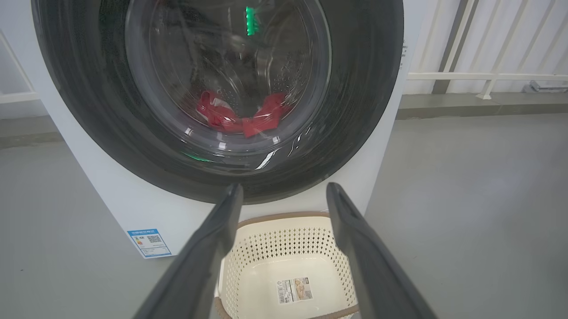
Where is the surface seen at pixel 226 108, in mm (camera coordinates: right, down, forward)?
(-119, -94, 456)

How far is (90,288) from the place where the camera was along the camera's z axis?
19.79 inches

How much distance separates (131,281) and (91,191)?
446mm

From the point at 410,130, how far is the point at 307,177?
0.95m

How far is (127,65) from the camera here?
0.31 m

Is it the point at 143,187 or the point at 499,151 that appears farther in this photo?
the point at 499,151

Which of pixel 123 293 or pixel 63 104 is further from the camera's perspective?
pixel 123 293

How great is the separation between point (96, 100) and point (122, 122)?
43 millimetres

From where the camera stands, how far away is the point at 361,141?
0.37 meters

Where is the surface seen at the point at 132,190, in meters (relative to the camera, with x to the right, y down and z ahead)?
(-0.302, 0.075, 0.423)

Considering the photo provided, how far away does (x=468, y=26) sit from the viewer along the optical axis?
3.492 feet

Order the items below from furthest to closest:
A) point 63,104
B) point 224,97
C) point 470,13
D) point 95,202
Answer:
point 470,13, point 95,202, point 224,97, point 63,104

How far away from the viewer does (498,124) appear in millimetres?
1140

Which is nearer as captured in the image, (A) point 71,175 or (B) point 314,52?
(B) point 314,52

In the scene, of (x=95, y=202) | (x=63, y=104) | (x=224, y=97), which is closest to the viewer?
(x=63, y=104)

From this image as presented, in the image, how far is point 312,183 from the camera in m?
0.41

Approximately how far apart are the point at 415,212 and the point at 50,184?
133.3 cm

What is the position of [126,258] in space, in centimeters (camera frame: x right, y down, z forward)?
(-42.8, 28.6, 57.0)

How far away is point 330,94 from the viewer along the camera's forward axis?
358mm

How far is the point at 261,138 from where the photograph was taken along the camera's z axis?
1.442 ft

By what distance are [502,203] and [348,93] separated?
778mm

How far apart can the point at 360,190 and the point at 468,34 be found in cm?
122.3

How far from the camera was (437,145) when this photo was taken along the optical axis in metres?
0.99
